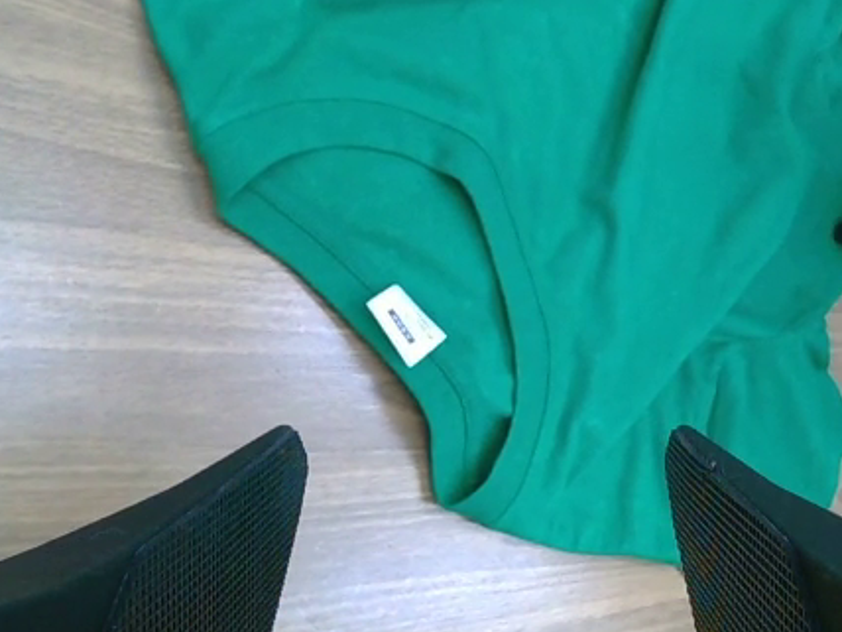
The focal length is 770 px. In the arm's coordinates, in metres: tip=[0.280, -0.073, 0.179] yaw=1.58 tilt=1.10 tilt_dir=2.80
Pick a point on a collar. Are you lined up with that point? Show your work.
Collar: at (469, 453)
Where the gripper would land if lowered vertically: (247, 426)
Offset right in the image ≈ 0.097 m
Offset up in the image ≈ -0.012 m
Image right, in the arm's axes = (cos(yaw), sin(yaw)) = (cos(1.58), sin(1.58)) = (-0.009, 1.000)
Image up, in the arm's axes = (-sin(yaw), cos(yaw)) = (-1.000, -0.009)
Move = offset right × image right + offset up × image up = 0.097 × (-0.009, 1.000) + (-0.012) × (-1.000, -0.009) = (0.011, 0.097) m
Target = tip + move = (0.280, -0.073) + (0.011, 0.097) = (0.291, 0.024) m
Distance to move = √(0.011² + 0.097²) = 0.098 m
Lined up (within 0.02 m)? 0.098 ≥ 0.02, so no
